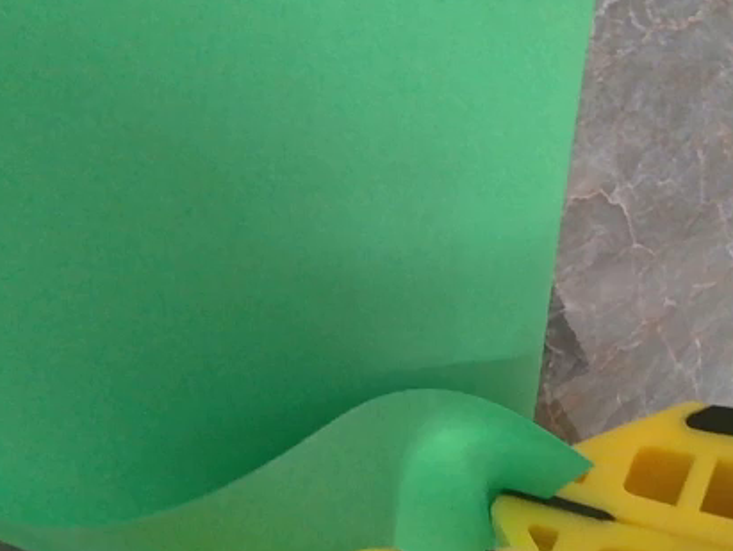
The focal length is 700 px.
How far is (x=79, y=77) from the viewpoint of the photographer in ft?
0.253

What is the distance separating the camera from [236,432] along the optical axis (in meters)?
0.093

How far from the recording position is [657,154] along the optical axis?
0.435 ft

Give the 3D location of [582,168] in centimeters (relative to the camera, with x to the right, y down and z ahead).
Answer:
(3.8, -1.9, 12.2)

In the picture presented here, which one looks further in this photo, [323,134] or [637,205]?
[637,205]

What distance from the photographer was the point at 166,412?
8.8 cm

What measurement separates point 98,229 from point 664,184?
0.106 m

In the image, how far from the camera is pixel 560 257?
0.125 m

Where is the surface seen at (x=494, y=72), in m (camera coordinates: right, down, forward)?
(0.019, -0.030, 0.105)

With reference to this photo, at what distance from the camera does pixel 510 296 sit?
0.382 ft

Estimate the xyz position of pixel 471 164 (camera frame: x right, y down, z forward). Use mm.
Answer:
(16, -17, 106)

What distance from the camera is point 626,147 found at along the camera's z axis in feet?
0.418

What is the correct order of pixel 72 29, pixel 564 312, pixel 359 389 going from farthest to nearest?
pixel 564 312 > pixel 359 389 > pixel 72 29

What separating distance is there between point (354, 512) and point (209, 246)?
0.043 metres

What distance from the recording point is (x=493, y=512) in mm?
120

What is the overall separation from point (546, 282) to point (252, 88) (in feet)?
0.200

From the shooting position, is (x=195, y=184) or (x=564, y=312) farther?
(x=564, y=312)

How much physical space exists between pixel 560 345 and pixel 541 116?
0.044 metres

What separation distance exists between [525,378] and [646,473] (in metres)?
0.027

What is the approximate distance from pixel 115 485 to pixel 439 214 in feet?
0.187

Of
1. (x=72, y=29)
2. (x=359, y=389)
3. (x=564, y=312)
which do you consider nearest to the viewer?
(x=72, y=29)

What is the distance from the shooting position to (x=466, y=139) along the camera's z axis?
0.105 meters
